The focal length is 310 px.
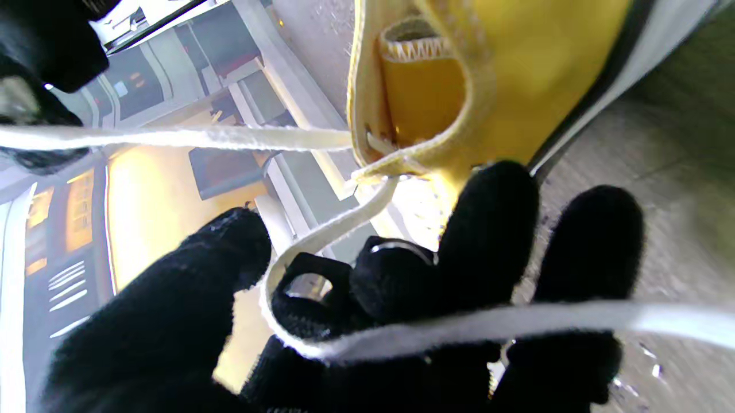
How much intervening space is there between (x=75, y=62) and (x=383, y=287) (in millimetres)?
132

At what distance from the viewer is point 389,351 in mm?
68

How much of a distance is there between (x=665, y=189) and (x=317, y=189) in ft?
1.641

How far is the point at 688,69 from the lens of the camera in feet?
0.243

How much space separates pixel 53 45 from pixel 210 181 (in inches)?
19.77

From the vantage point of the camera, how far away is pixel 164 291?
0.061m

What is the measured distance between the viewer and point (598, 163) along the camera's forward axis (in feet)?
0.359

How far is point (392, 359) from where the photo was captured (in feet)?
0.222

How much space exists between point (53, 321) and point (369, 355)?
637 millimetres

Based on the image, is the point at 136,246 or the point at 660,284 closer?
the point at 660,284

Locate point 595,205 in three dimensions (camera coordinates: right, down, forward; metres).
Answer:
(0.059, -0.004, 0.077)

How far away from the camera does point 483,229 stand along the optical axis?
0.233 feet

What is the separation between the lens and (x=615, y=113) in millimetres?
96

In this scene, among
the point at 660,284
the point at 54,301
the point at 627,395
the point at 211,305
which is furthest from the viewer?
the point at 54,301

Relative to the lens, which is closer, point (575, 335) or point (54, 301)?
point (575, 335)

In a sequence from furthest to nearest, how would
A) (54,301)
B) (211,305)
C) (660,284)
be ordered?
(54,301) > (660,284) > (211,305)

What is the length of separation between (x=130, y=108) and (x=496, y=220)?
881 mm

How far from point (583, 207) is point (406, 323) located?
0.054m

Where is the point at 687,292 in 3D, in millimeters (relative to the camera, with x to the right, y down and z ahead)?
(105, 22, 97)

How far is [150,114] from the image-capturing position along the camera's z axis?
0.696 metres

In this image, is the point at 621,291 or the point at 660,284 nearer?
the point at 621,291

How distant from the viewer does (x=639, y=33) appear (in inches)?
3.09

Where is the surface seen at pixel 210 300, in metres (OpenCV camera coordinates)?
(-0.030, 0.016, 0.065)
